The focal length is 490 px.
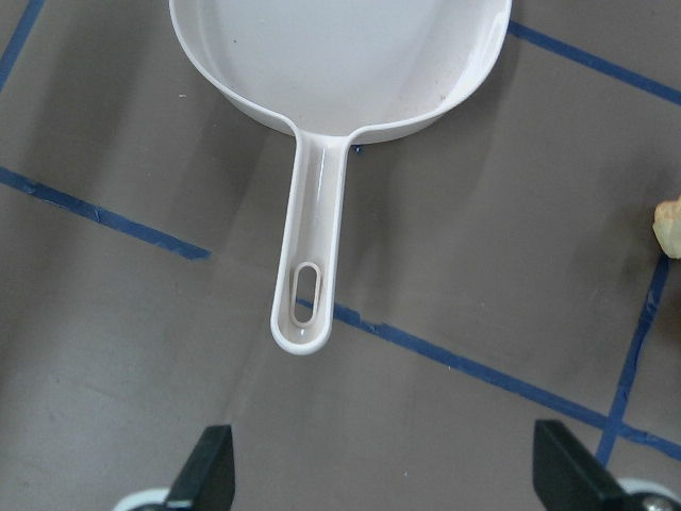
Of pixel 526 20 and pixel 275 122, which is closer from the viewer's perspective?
pixel 275 122

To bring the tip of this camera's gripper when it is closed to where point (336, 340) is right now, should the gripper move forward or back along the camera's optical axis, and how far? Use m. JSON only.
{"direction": "forward", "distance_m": 0.179}

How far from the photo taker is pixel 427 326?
34.2cm

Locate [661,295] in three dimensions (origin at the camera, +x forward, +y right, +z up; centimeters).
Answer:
(34.9, 22.5, -2.8)

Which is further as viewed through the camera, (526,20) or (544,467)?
(526,20)

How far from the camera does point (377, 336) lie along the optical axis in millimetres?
340

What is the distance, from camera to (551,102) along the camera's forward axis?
35.7 cm

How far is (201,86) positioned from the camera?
13.80 inches

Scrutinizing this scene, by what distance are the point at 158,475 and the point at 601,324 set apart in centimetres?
32.0

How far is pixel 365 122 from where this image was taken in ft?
1.150

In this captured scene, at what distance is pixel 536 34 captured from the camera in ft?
1.183

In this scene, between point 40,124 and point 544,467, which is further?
point 40,124

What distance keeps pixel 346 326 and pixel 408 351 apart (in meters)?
0.046

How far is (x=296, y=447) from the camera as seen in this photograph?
332 millimetres

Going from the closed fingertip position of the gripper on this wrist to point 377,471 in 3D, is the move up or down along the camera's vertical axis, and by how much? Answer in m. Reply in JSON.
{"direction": "down", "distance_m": 0.087}

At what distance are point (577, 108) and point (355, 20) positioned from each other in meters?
0.172

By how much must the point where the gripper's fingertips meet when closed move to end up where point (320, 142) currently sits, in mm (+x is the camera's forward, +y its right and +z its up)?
(123, -24, 123)

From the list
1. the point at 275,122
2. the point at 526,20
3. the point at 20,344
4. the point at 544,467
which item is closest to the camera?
the point at 544,467

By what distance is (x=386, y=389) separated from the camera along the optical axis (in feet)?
1.108

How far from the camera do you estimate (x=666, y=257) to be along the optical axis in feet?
1.152

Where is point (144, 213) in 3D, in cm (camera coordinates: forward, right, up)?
(34.2, -13.7, 2.9)

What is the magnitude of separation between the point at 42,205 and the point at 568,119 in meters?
0.376

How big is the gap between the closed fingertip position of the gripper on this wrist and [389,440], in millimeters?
188

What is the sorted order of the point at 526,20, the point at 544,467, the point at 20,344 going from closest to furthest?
the point at 544,467, the point at 20,344, the point at 526,20

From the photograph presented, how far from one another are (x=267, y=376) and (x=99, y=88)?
23.3 centimetres

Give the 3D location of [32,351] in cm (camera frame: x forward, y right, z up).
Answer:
(33.1, -20.9, -6.5)

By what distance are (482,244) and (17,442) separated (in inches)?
13.43
